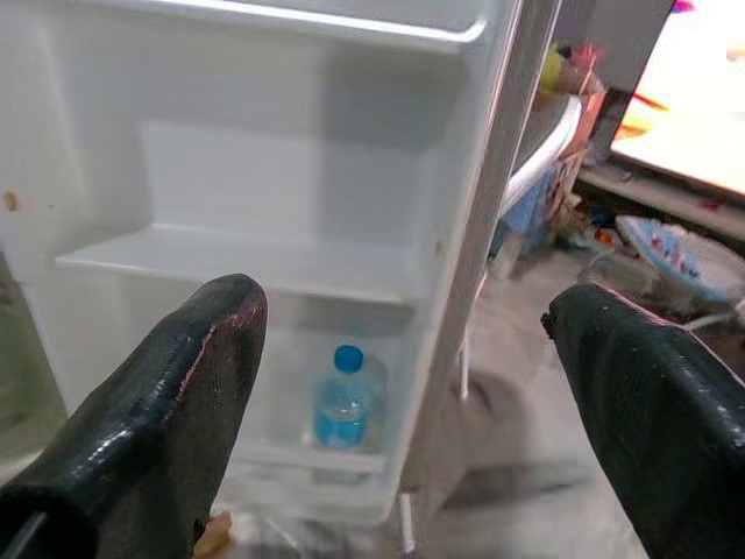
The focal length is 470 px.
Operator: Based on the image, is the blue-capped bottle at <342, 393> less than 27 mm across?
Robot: no
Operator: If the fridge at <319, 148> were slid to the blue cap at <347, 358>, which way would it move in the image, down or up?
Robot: down
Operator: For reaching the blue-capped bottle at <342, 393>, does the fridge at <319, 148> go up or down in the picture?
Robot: down
